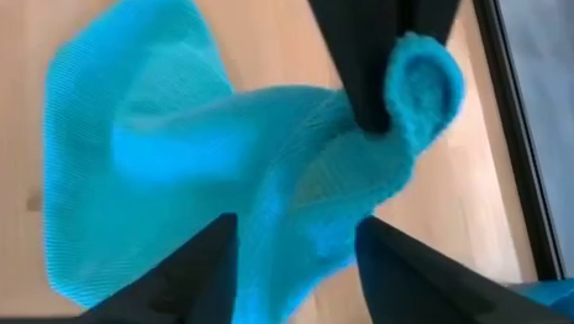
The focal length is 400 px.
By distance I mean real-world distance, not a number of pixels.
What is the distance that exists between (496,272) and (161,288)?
0.436m

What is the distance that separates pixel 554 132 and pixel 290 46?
2295 mm

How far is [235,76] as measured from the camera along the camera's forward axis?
0.313m

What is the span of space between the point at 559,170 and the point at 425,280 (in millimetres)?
2443

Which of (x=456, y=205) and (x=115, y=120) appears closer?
(x=115, y=120)

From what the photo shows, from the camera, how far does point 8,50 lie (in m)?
0.236

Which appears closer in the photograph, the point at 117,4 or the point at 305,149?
the point at 305,149

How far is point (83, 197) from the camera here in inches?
9.08

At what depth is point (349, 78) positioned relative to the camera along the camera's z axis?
0.093 metres

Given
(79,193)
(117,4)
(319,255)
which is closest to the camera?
(319,255)

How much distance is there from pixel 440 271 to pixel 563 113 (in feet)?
8.701

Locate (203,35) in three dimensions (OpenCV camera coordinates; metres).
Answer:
(-0.062, -0.093, 0.293)

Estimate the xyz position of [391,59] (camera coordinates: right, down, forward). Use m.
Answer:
(0.022, -0.022, 0.087)

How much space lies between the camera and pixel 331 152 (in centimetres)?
10.7

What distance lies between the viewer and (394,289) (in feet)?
0.268

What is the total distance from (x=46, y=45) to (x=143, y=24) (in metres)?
0.063

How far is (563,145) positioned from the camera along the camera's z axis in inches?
85.64

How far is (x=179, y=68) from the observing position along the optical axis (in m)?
0.270

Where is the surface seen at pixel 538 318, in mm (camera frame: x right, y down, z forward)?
(34, 21, 56)

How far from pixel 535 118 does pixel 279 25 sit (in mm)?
2177

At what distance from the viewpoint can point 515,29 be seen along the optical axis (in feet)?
7.248

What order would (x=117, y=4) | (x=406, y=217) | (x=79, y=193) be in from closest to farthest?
(x=79, y=193) < (x=117, y=4) < (x=406, y=217)

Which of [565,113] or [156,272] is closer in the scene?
[156,272]
